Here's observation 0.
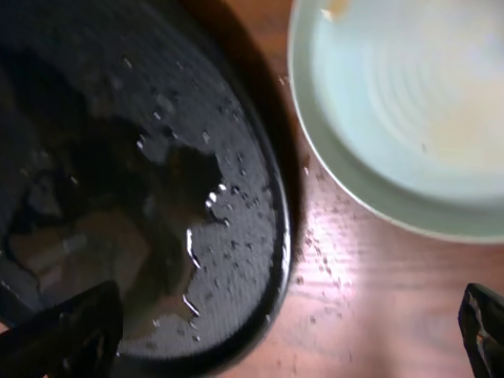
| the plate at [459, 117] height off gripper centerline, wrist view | Up by 3cm. |
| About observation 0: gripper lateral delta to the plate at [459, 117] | Right by 9cm. |
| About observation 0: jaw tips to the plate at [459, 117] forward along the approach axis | 11cm. |
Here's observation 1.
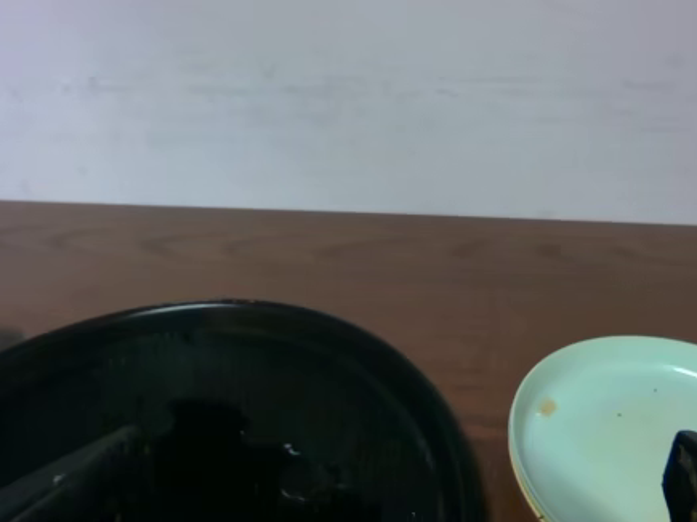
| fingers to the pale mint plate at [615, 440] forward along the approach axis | 17cm. |
